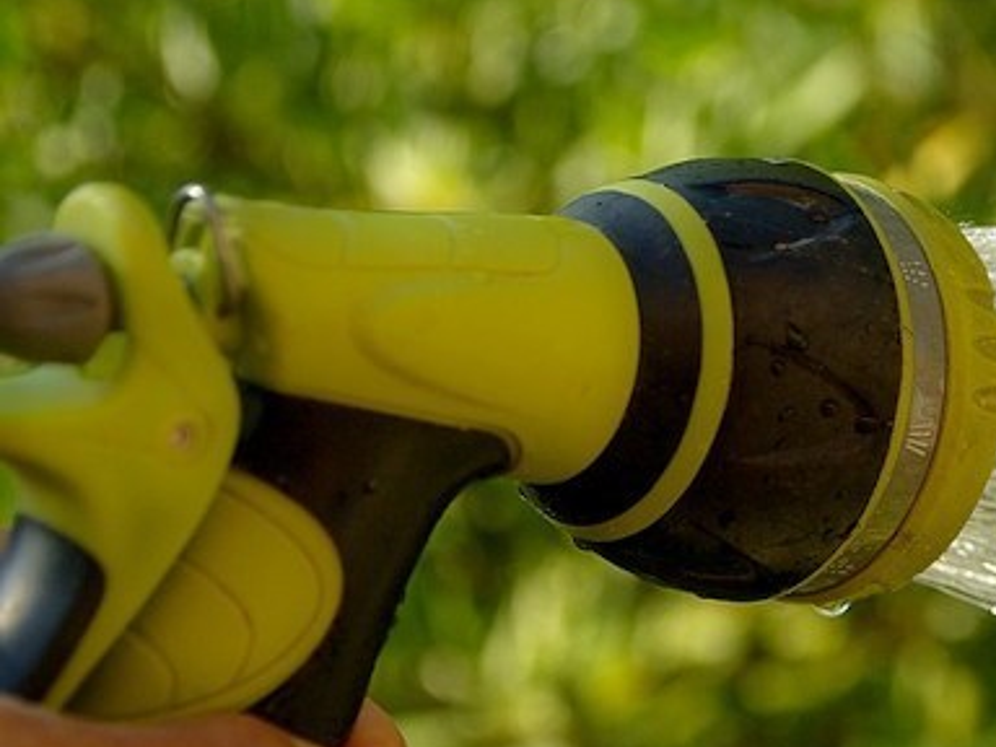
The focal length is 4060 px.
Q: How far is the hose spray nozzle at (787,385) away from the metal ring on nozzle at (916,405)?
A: approx. 2.1 cm
